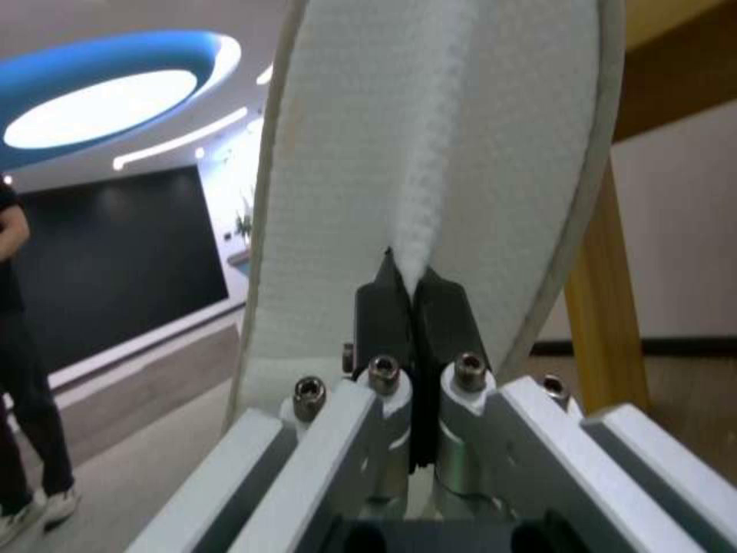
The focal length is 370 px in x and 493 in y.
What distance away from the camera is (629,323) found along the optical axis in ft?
3.10

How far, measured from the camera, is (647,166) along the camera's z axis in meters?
1.11

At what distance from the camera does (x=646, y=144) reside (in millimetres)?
1103

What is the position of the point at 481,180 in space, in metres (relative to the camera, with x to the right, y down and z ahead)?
(0.044, -0.028, 0.142)

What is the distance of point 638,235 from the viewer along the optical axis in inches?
45.55

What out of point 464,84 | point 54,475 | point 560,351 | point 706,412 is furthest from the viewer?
point 54,475

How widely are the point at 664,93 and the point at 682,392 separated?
0.59m

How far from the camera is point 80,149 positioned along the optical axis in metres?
3.42

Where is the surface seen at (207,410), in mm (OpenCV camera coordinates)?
(-1034, 638, 2334)

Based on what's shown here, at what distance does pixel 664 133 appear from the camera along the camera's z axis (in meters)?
1.06

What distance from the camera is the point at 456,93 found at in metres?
0.13

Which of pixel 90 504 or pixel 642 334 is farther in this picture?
pixel 90 504

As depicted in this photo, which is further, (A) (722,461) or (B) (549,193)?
(A) (722,461)

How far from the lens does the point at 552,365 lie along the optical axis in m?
1.31

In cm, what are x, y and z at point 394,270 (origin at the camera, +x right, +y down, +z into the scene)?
(0.9, -0.2, 13.4)

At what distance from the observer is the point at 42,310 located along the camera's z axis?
374.5 centimetres

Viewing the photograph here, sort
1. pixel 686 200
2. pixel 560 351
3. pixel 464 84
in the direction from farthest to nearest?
pixel 560 351 > pixel 686 200 > pixel 464 84

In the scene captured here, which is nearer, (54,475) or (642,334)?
(642,334)

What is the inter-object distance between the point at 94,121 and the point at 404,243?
162.65 inches

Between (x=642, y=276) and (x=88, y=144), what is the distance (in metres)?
4.31

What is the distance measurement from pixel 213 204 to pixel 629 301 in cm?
485.8

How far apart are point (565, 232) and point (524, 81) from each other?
0.05m

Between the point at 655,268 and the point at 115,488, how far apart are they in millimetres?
2383
